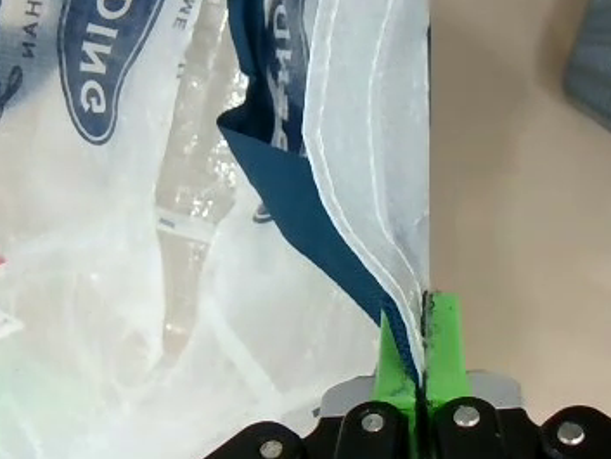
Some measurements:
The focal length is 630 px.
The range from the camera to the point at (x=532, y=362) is 39.7 cm.
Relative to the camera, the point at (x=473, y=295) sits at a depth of 38.5 cm.
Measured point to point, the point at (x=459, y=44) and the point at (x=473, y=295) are 15.6 cm apart.
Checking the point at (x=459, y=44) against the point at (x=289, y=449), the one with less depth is the point at (x=289, y=449).
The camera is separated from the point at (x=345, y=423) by 10.3 cm.
